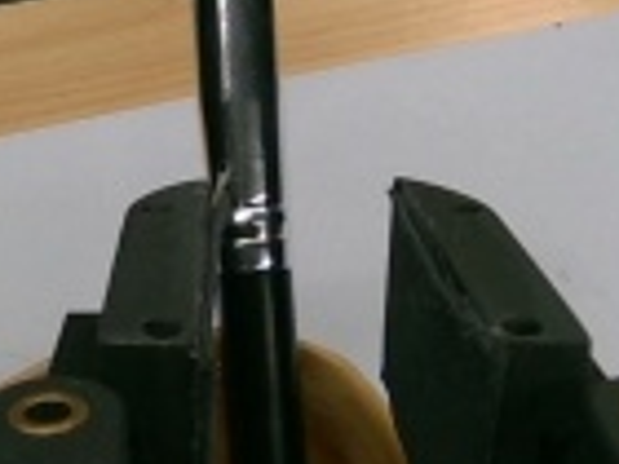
The actual distance between the spot at column 183, row 2 and the brush @ column 254, row 227 is close to 11.5in.
Between the brush @ column 254, row 227 and the spot at column 19, row 28, the one lying at greater depth is the spot at column 19, row 28.
Along the camera's viewing axis, the spot at column 183, row 2 is 14.3in out.
From the lens, the spot at column 174, row 448 is about 2.9in away.
The spot at column 333, row 364 appears at a camera distance of 5.7in.
The Euclidean distance from the spot at column 19, row 28 to the spot at column 174, row 448 measures 12.2in.
